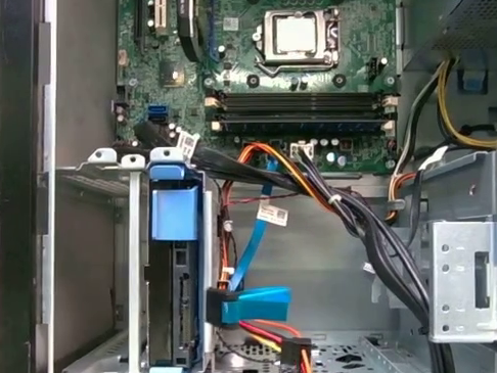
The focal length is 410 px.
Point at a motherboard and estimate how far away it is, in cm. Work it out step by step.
Location: (284, 65)
Edge pixels: (118, 78), (397, 78)
Span in the image = 397 - 118 = 279 px
True span ~ 24.2 cm
Distance = focal length * true span / span in the image = 410 * 24.2 / 279 = 35.6 cm
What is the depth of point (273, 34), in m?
0.347
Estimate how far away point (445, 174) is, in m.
0.259
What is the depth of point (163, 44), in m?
0.354
